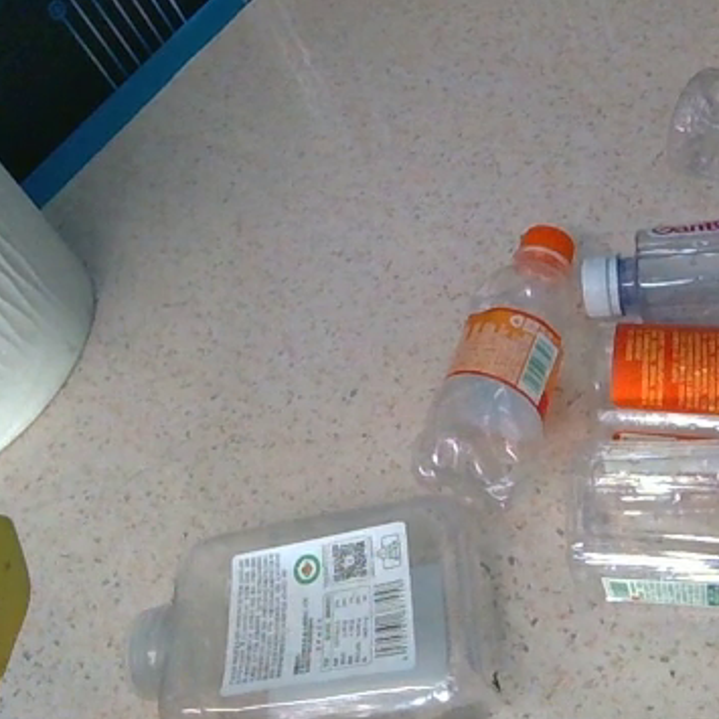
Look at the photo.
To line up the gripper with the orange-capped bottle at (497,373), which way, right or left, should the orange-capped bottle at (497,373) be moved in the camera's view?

Left

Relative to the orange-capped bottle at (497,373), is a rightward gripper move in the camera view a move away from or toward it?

Toward

